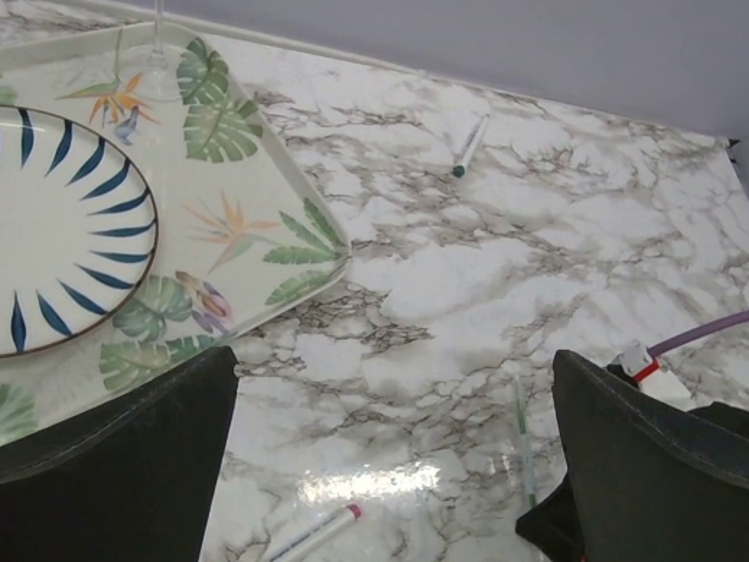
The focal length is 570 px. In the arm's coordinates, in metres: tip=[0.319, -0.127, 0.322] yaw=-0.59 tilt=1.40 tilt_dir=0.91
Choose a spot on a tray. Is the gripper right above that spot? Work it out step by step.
Tray: pixel (253, 244)
Where the gripper would land: (240, 518)
Offset right in the image ≈ -0.023 m, after correcting for the viewing angle (in raw pixels, the point is right of the landing spot)
Offset up in the image ≈ 0.217 m
Image right, in the arm's axes = (cos(yaw), sin(yaw)) = (cos(-0.59), sin(-0.59)) = (0.831, -0.556)
Image up, in the arm's axes = (-sin(yaw), cos(yaw)) = (0.556, 0.831)
Move = offset right × image right + offset up × image up = -0.023 × (0.831, -0.556) + 0.217 × (0.556, 0.831) = (0.102, 0.193) m
Target = tip + move = (0.319, -0.127) + (0.102, 0.193) = (0.421, 0.066) m
Length of the move = √(0.102² + 0.193²) = 0.218 m
Lined up (within 0.02 m)? 0.218 ≥ 0.02, so no
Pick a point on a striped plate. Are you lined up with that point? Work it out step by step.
Striped plate: pixel (54, 217)
Where the gripper would land: (240, 518)
Offset right in the image ≈ -0.168 m
Offset up in the image ≈ 0.198 m
Image right, in the arm's axes = (cos(yaw), sin(yaw)) = (cos(-0.59), sin(-0.59)) = (0.831, -0.556)
Image up, in the arm's axes = (-sin(yaw), cos(yaw)) = (0.556, 0.831)
Move = offset right × image right + offset up × image up = -0.168 × (0.831, -0.556) + 0.198 × (0.556, 0.831) = (-0.030, 0.258) m
Target = tip + move = (0.319, -0.127) + (-0.030, 0.258) = (0.289, 0.131) m
Length of the move = √((-0.030)² + 0.258²) = 0.260 m
Lined up (within 0.02 m)? 0.260 ≥ 0.02, so no
